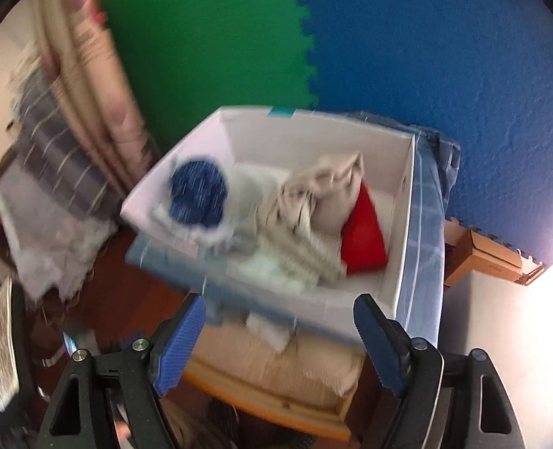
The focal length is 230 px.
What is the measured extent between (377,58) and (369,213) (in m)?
0.352

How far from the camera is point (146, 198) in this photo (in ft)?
0.847

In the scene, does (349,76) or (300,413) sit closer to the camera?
(300,413)

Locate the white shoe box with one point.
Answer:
(402,220)

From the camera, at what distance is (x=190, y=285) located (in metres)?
0.297

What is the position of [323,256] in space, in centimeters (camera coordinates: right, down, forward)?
(4.4, 3.0, 21.2)

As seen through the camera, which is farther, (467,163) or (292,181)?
(467,163)

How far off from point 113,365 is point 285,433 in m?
0.681

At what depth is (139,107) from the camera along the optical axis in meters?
0.731

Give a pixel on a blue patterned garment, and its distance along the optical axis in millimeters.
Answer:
(199, 193), 241 millimeters

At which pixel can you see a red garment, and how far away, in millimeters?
(364, 231), 244 millimeters

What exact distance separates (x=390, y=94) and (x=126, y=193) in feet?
3.186

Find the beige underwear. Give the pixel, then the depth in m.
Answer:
(311, 201), 0.219 m

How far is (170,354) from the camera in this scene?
0.068 metres

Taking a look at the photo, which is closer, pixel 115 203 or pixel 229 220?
pixel 229 220

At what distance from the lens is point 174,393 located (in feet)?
1.917

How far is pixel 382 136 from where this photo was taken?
0.267 meters

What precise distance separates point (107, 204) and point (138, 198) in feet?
2.631

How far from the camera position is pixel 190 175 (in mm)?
252

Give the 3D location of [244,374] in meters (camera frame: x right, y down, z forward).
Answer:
(-0.066, 0.302, 0.397)

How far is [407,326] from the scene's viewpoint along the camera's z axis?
0.708 ft
